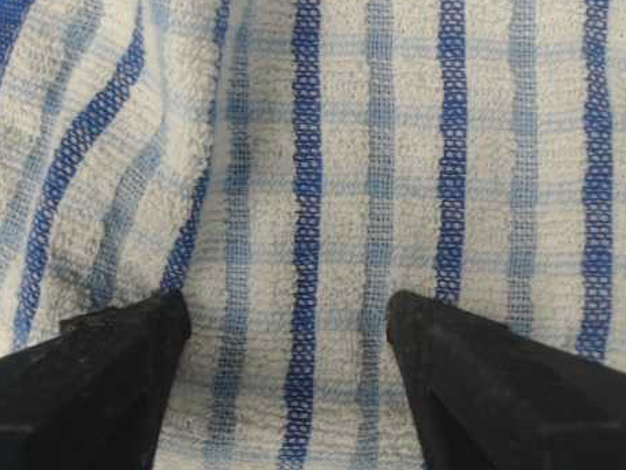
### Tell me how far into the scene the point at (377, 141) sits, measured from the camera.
16.5cm

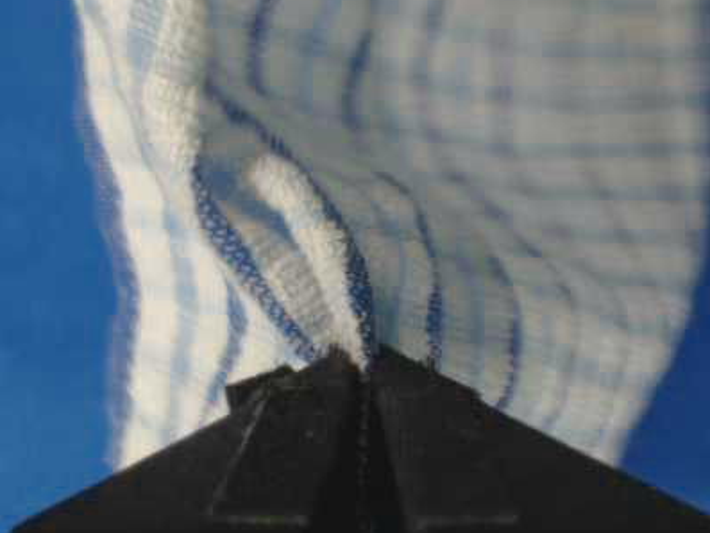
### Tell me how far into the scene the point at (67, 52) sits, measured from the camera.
32.0cm

